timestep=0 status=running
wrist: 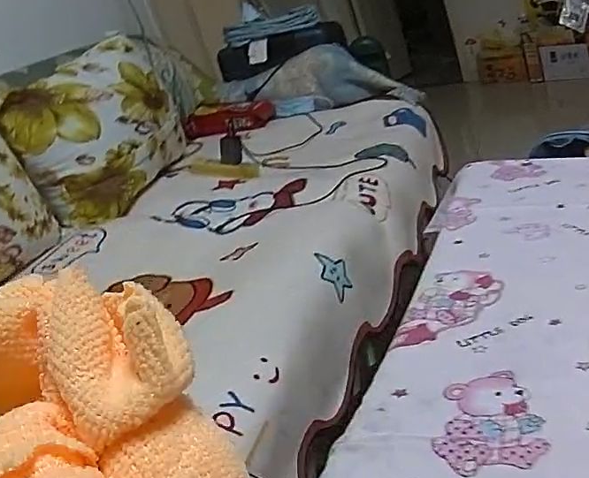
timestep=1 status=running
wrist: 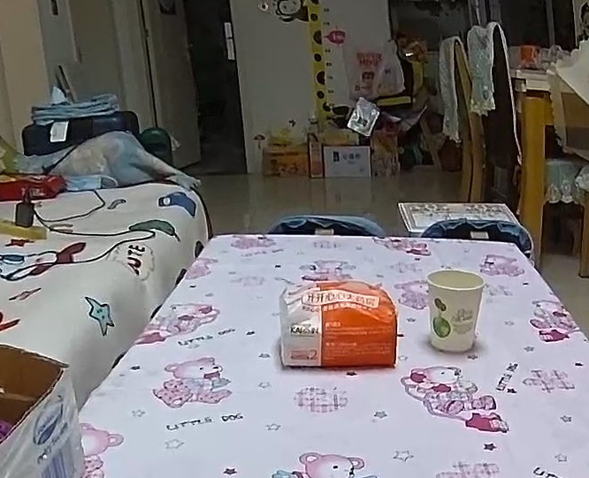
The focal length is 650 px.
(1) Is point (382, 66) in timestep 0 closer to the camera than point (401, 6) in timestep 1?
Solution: yes
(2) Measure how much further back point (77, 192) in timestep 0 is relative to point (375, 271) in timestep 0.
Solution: around 191 millimeters
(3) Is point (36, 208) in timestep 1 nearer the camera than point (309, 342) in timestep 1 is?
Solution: no
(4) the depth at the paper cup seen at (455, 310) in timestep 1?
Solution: around 598 millimeters
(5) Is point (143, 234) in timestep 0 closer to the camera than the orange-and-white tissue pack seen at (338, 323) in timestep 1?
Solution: no
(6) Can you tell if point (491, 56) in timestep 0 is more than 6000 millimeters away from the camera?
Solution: no
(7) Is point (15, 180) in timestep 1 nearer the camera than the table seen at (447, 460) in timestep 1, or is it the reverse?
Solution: the table seen at (447, 460) in timestep 1
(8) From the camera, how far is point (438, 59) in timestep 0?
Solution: around 4122 millimeters
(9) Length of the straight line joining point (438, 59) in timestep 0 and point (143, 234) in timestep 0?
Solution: around 3483 millimeters
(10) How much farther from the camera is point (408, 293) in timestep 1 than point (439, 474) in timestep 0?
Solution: 463 millimeters
